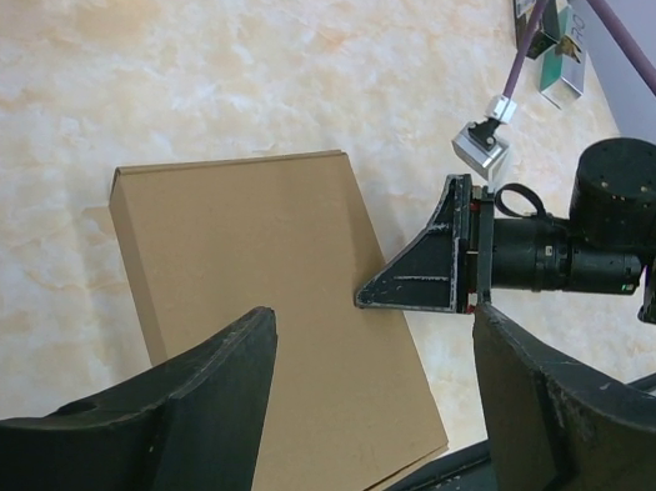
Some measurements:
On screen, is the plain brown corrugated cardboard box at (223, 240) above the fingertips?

Yes.

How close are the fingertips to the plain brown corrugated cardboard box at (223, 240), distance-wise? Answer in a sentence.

Measured from the fingertips, the plain brown corrugated cardboard box is 0.220m away.

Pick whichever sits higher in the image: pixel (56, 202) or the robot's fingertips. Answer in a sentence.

Pixel (56, 202) is higher in the image.

